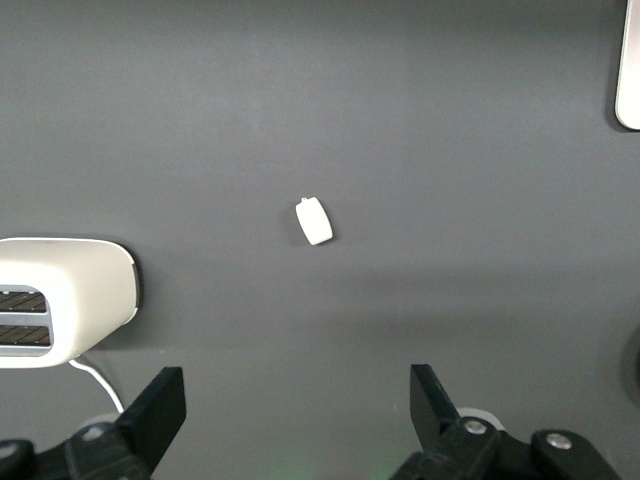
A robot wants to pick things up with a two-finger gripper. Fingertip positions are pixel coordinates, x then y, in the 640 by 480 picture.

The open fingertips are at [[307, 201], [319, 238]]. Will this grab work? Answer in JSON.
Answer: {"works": false, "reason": "too_narrow"}

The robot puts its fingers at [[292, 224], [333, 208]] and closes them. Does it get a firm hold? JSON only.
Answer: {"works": true}

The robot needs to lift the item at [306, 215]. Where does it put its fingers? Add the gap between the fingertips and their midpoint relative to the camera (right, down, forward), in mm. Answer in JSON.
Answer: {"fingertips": [[296, 227], [332, 212]], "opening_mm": 58, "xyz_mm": [-13, -36, 574]}

